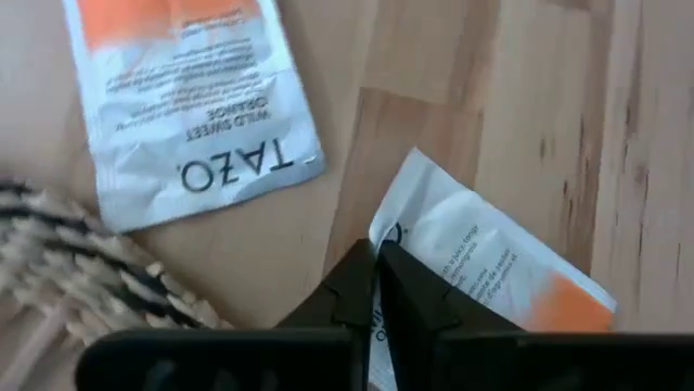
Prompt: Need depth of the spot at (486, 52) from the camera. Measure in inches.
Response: Roughly 4.0 inches.

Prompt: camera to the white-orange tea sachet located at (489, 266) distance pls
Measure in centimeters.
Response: Roughly 9.6 centimeters.

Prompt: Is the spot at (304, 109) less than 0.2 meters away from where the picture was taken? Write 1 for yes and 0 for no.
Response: 1

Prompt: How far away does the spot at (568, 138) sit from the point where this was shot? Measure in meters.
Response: That's 0.102 meters.

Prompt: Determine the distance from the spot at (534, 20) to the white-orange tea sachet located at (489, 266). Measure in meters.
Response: 0.074 meters or so.

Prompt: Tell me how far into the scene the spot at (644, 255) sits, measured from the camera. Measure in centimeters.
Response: I'd estimate 10.1 centimeters.

